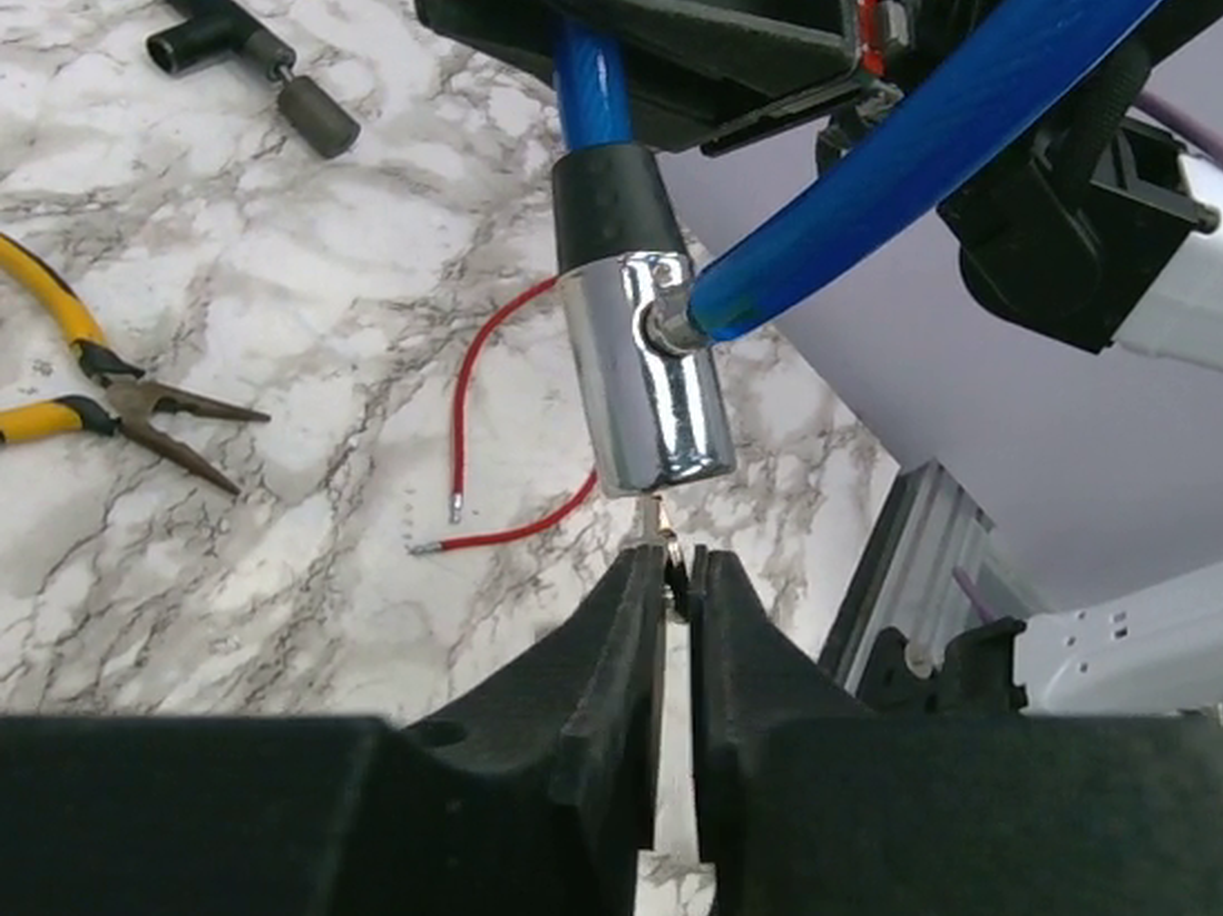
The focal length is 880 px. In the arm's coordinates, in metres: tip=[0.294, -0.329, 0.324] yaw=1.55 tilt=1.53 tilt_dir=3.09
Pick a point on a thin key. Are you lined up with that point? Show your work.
Thin key: pixel (664, 549)
Spot straight below the gripper: (221, 868)
Error right in the image ≈ -0.006 m (as if seen from straight overhead; perspective puts the point's pixel right of the landing spot)
Error up in the image ≈ 0.001 m
Image right, in the arm's axes = (cos(yaw), sin(yaw)) = (cos(1.55), sin(1.55)) = (0.021, 1.000)
Image up, in the arm's axes = (-sin(yaw), cos(yaw)) = (-1.000, 0.021)
Move = error right × image right + error up × image up = -0.006 × (0.021, 1.000) + 0.001 × (-1.000, 0.021) = (-0.001, -0.006) m
Target = tip + move = (0.294, -0.329) + (-0.001, -0.006) = (0.293, -0.335) m
Length of the move = √((-0.001)² + (-0.006)²) = 0.006 m
Lined up (within 0.02 m)? 0.006 < 0.02, so yes
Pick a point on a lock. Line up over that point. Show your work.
Lock: pixel (642, 371)
Spot straight below the gripper: (221, 868)
Error right in the image ≈ -0.020 m (as if seen from straight overhead; perspective puts the point's pixel right of the landing spot)
Error up in the image ≈ 0.023 m
Image right, in the arm's axes = (cos(yaw), sin(yaw)) = (cos(1.55), sin(1.55)) = (0.021, 1.000)
Image up, in the arm's axes = (-sin(yaw), cos(yaw)) = (-1.000, 0.021)
Move = error right × image right + error up × image up = -0.020 × (0.021, 1.000) + 0.023 × (-1.000, 0.021) = (-0.023, -0.020) m
Target = tip + move = (0.294, -0.329) + (-0.023, -0.020) = (0.271, -0.349) m
Length of the move = √((-0.023)² + (-0.020)²) = 0.030 m
Lined up to begin with (within 0.02 m)? 0.030 ≥ 0.02, so no
